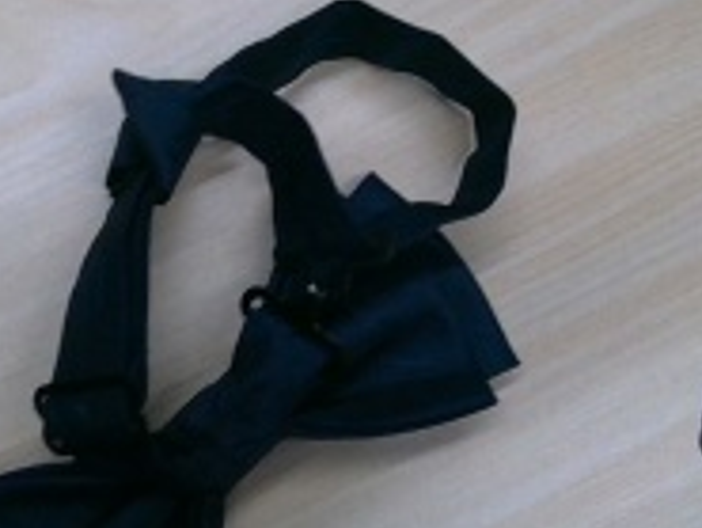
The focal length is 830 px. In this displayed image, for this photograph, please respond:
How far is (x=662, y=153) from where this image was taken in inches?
7.46

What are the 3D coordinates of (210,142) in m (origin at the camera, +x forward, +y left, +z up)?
(0.172, 0.030, 0.026)

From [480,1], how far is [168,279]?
0.306 feet

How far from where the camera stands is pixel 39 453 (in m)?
0.152

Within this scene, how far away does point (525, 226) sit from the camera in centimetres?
18.0

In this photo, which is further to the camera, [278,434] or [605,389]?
[605,389]

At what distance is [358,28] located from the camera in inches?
6.82

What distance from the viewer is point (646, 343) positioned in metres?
0.179

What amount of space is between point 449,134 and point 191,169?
56 mm

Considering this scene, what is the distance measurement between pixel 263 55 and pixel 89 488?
0.092 meters

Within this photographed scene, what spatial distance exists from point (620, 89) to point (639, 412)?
0.071 m

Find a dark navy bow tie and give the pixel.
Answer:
(203, 503)

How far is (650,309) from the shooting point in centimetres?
18.1

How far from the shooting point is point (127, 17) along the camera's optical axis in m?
0.175

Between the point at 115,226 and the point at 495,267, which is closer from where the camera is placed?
the point at 115,226

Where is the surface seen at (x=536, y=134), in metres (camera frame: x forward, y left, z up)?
(0.186, -0.039, 0.028)

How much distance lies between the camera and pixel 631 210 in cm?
18.5
